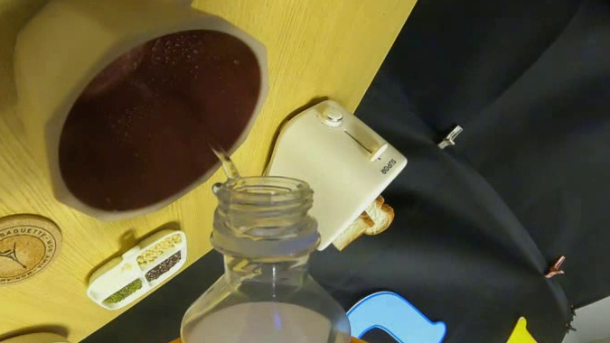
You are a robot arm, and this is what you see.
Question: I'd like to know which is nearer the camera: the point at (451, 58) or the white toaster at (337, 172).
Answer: the white toaster at (337, 172)

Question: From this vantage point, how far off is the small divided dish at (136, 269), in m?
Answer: 0.315 m

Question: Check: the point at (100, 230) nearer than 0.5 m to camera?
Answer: yes

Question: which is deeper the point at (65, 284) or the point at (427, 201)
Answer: the point at (427, 201)

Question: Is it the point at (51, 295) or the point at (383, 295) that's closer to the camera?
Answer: the point at (51, 295)

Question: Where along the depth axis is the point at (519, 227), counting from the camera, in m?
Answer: 0.867 m

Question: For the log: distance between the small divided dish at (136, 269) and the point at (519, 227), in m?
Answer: 1.157 m

